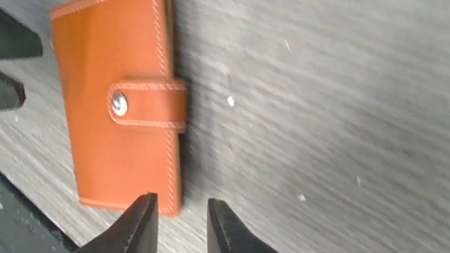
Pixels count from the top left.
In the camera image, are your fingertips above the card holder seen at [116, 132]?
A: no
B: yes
A
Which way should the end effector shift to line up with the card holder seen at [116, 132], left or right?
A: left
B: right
A
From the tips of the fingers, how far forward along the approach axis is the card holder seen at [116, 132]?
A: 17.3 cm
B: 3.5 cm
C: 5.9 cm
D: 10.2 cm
C
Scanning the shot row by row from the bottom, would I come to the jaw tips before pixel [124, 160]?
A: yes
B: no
A
